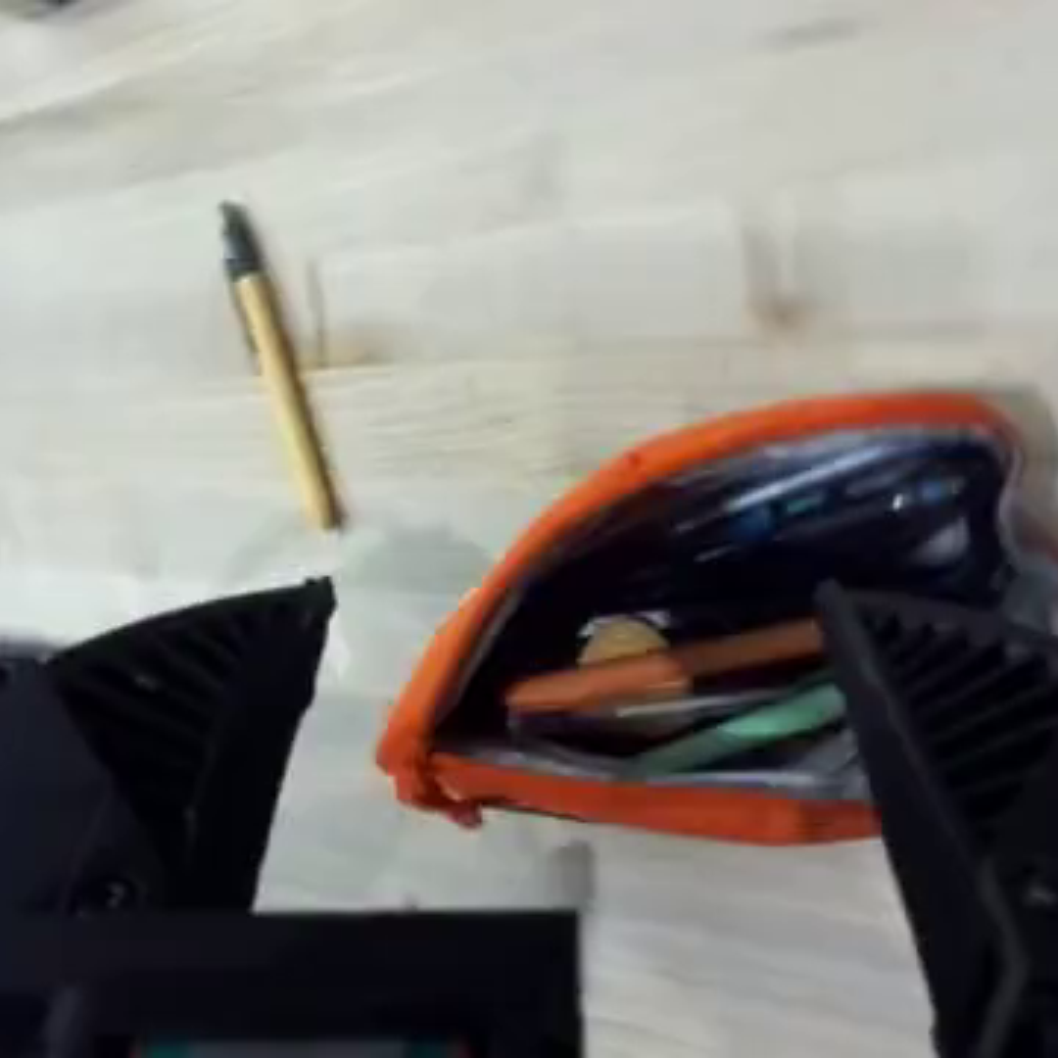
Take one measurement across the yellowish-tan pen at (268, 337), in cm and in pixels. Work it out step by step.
True size ≈ 14.9 cm
Edges: (224, 203), (333, 529)
Size in the image = sqrt((333 - 224)^2 + (529 - 203)^2) = 344 px
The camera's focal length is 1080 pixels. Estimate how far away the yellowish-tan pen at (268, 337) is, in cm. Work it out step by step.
Depth = focal length * true size / size in the image = 1080 * 14.9 / 344 = 46.8 cm
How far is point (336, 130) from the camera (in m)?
0.435
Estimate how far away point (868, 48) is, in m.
0.330
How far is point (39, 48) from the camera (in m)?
0.521
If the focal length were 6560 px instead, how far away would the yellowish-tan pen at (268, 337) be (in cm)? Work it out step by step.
Depth = focal length * true size / size in the image = 6560 * 14.9 / 344 = 284.1 cm
